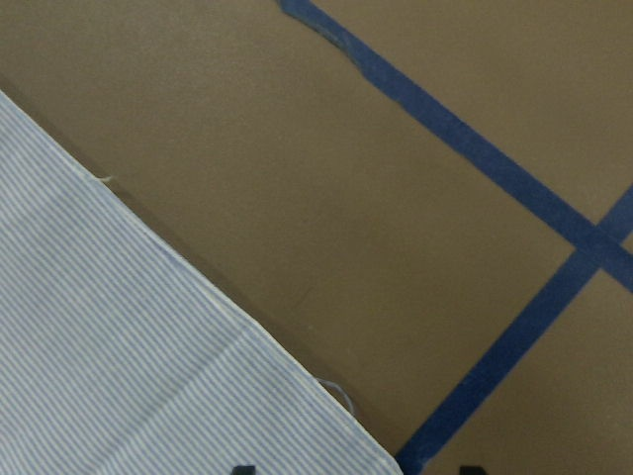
Operator: What distance is the brown table located at (396, 197) from the camera at?
a) 16.6 centimeters
b) 29.7 centimeters
Robot: a
Operator: So how far away from us is the spot at pixel (283, 434) in this picture?
a) 8.1 centimeters
b) 16.3 centimeters
Robot: b
Operator: Estimate the distance between the camera and the spot at pixel (248, 327).
a) 16.8 centimeters
b) 8.2 centimeters
Robot: a
